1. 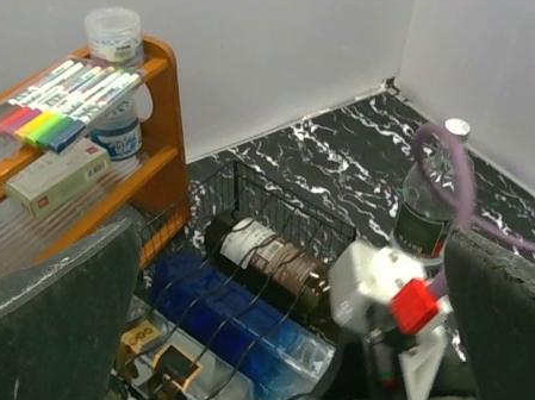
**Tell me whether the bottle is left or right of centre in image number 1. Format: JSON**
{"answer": "right"}

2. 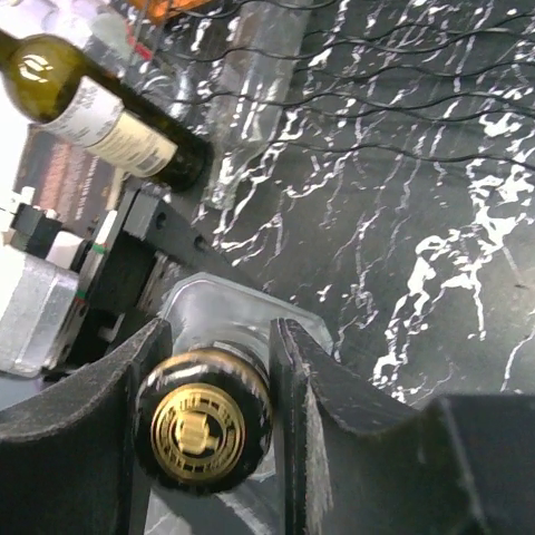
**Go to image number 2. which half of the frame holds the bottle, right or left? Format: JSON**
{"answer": "left"}

